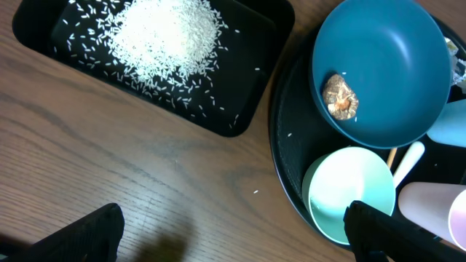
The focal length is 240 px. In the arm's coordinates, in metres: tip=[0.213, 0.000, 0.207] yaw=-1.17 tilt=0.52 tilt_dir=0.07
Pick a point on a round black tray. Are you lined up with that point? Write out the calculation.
Round black tray: at (304, 138)
Where the gripper would land: (203, 161)
Error right in the image ~ 0.138 m
Error up in the image ~ 0.032 m
Image right, in the arm's axes = (cos(yaw), sin(yaw)) = (cos(-1.17), sin(-1.17)) = (0.390, -0.921)
Image up, in the arm's axes = (-sin(yaw), cos(yaw)) = (0.921, 0.390)
Move = error right * image right + error up * image up = 0.138 * (0.390, -0.921) + 0.032 * (0.921, 0.390) = (0.083, -0.115) m
New position = tip + move = (0.213, 0.000) + (0.083, -0.115) = (0.296, -0.115) m
Length of the move = sqrt(0.083**2 + (-0.115)**2) = 0.142 m
Lined up (within 0.02 m)? 0.142 >= 0.02, so no
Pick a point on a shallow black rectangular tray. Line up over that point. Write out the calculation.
Shallow black rectangular tray: at (263, 18)
Where the gripper would land: (203, 161)
Error right in the image ~ 0.077 m
Error up in the image ~ 0.195 m
Image right, in the arm's axes = (cos(yaw), sin(yaw)) = (cos(-1.17), sin(-1.17)) = (0.390, -0.921)
Image up, in the arm's axes = (-sin(yaw), cos(yaw)) = (0.921, 0.390)
Move = error right * image right + error up * image up = 0.077 * (0.390, -0.921) + 0.195 * (0.921, 0.390) = (0.210, 0.005) m
New position = tip + move = (0.213, 0.000) + (0.210, 0.005) = (0.423, 0.005) m
Length of the move = sqrt(0.210**2 + 0.005**2) = 0.210 m
Lined up already (within 0.02 m)? 0.210 >= 0.02, so no
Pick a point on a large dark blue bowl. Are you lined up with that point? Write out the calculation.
Large dark blue bowl: at (381, 44)
Where the gripper would land: (203, 161)
Error right in the image ~ 0.255 m
Error up in the image ~ 0.171 m
Image right, in the arm's axes = (cos(yaw), sin(yaw)) = (cos(-1.17), sin(-1.17)) = (0.390, -0.921)
Image up, in the arm's axes = (-sin(yaw), cos(yaw)) = (0.921, 0.390)
Move = error right * image right + error up * image up = 0.255 * (0.390, -0.921) + 0.171 * (0.921, 0.390) = (0.257, -0.168) m
New position = tip + move = (0.213, 0.000) + (0.257, -0.168) = (0.470, -0.168) m
Length of the move = sqrt(0.257**2 + (-0.168)**2) = 0.307 m
Lined up (within 0.02 m)? 0.307 >= 0.02, so no
